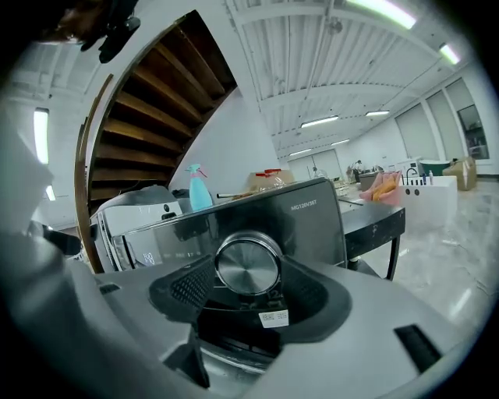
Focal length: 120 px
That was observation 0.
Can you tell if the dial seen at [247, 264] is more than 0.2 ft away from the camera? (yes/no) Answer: yes
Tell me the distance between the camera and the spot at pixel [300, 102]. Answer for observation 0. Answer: approx. 7.5 ft
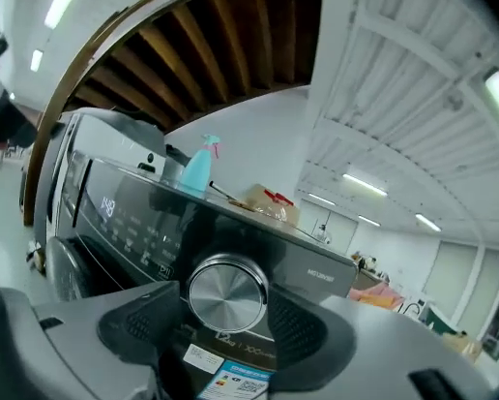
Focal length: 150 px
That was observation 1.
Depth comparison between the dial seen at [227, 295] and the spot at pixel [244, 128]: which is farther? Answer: the spot at pixel [244, 128]
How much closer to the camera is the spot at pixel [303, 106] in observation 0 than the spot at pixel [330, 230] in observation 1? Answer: 10.5 ft
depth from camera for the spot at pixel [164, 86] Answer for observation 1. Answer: approx. 3.7 ft
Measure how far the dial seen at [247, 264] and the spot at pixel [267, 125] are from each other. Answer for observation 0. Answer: approx. 12.5 ft
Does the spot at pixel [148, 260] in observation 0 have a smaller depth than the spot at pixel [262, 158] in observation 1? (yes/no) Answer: yes
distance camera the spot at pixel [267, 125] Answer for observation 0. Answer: approx. 10.4 ft
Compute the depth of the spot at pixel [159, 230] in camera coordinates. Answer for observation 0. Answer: approx. 0.4 ft
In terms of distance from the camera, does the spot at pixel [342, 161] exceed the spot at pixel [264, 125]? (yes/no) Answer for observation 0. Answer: yes
